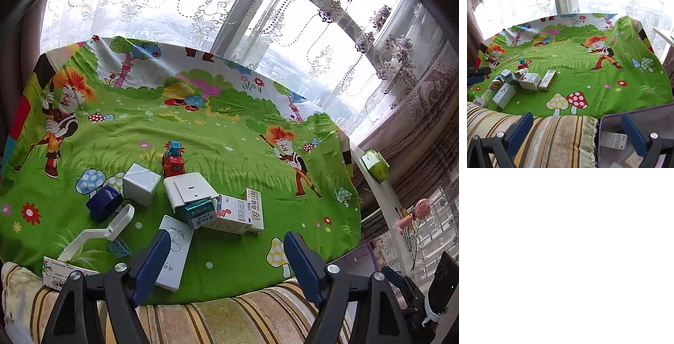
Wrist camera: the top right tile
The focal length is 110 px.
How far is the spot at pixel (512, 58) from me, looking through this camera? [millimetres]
531 millimetres.
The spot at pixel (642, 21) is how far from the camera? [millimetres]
509 millimetres.
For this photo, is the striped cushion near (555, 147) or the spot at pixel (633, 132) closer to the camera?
The spot at pixel (633, 132).
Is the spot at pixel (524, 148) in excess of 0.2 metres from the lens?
No.
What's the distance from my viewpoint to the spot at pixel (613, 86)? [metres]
0.294 metres.
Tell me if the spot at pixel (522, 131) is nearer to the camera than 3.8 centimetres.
No.
